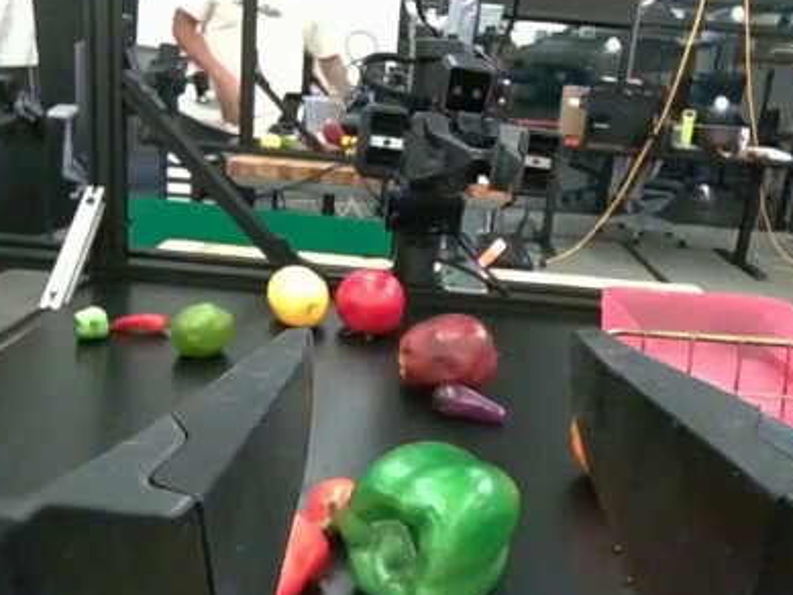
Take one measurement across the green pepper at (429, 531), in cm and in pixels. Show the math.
Real size ≈ 7.9 cm
Endpoints: (355, 487), (500, 574)
Size in pixels = √((500 − 355)² + (574 − 487)²) = 169 px
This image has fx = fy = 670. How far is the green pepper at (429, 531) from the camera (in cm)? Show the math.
Depth = focal length × real size ÷ size in pixels = 670 × 7.9 ÷ 169 = 31.3 cm
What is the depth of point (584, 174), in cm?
441.3
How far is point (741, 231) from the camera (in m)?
4.351
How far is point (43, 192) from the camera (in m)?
3.506
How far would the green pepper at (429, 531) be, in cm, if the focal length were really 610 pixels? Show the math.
Depth = focal length × real size ÷ size in pixels = 610 × 7.9 ÷ 169 = 28.5 cm
